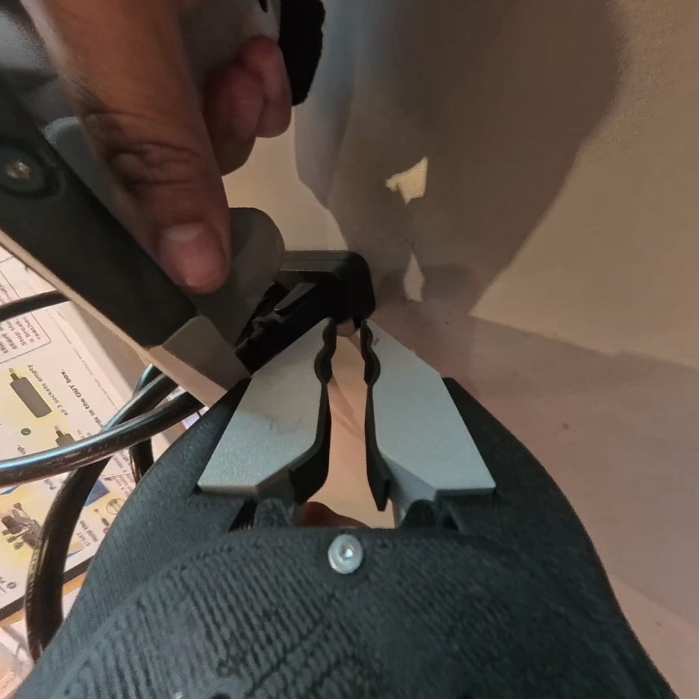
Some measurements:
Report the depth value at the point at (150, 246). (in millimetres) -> About 69 millimetres.
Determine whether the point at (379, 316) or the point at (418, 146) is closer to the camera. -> The point at (418, 146).
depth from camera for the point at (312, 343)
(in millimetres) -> About 112 millimetres.
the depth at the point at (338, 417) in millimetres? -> About 242 millimetres.
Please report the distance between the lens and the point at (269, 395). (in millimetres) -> About 88 millimetres.
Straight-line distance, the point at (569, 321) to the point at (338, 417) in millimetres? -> About 174 millimetres.
